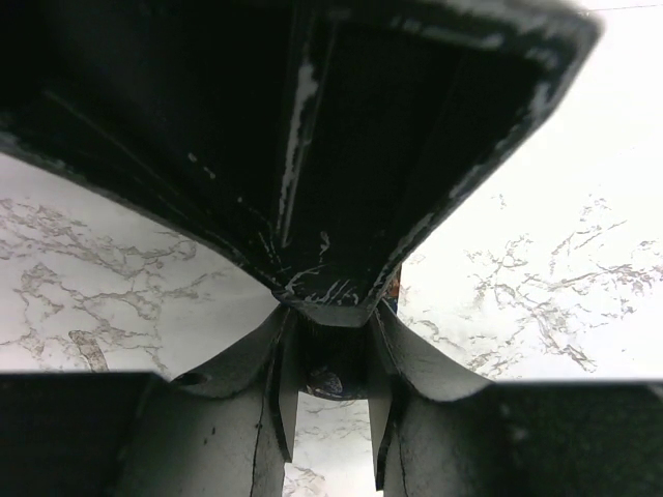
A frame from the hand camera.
1. What is the depth value of pixel column 328, row 291 in centimetres? Digits only.
8.9
2. Along the viewing direction, how far away is pixel column 400, row 349 in centimetres? Digits only.
9.2
3. Tell me how far it is between pixel column 328, row 291 and pixel column 270, row 245. (Unit: centimetres) Digits only.
2.0
4. Pixel column 68, row 207 — depth in centimetres? Digits only.
14.8
5. If you measured from the camera, how much farther would pixel column 569, row 227 be than pixel column 276, row 475 in centimetres? Digits only.
7.3
6. Check the photo: how much farther is pixel column 270, row 245 than pixel column 115, row 119 in centimetres? Digits only.
2.3
7. How far do you reckon pixel column 569, row 227 is from pixel column 68, row 207 in centimetres? Digits only.
18.9
